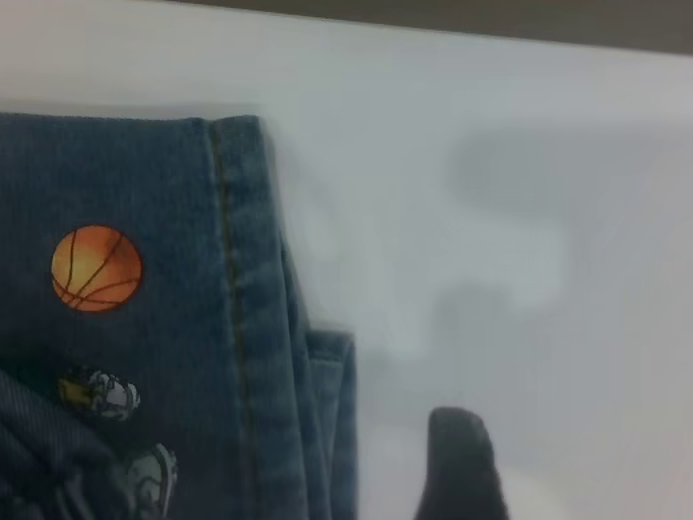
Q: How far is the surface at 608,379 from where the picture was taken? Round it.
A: The depth is 29 centimetres.
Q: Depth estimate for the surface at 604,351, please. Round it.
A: That's 29 centimetres.
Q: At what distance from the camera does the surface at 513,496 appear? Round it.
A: About 29 centimetres from the camera.
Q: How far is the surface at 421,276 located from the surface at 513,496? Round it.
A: That's roughly 8 centimetres.
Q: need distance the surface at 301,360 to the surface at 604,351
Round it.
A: approx 11 centimetres
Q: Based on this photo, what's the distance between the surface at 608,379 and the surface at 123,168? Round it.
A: Looks like 18 centimetres.
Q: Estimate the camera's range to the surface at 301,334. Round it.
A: 28 centimetres or so.
